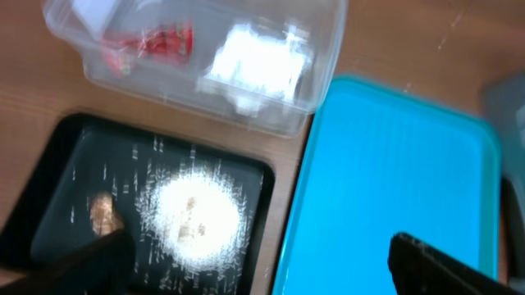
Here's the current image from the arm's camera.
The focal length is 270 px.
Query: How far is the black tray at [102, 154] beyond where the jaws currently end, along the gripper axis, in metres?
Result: About 0.236m
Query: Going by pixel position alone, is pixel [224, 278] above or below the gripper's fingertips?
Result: Below
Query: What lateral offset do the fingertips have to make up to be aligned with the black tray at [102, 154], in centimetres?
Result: 21.0cm to the left
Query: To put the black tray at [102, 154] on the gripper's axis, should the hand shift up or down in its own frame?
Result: Down
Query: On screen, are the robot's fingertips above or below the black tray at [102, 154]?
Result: Below
